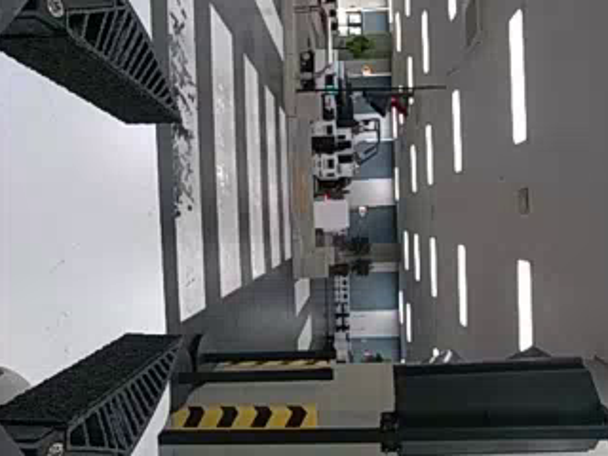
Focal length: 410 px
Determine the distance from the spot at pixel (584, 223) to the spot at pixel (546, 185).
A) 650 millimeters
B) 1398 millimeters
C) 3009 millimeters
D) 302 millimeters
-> A)
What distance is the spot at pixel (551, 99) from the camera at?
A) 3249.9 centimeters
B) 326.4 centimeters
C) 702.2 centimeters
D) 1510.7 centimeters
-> B)
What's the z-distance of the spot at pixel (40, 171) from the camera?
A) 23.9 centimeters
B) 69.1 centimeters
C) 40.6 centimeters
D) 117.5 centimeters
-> C)
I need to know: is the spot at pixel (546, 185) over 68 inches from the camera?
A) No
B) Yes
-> B)
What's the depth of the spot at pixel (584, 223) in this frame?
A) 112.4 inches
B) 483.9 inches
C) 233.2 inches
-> A)
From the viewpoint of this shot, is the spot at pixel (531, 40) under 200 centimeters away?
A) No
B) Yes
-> A)
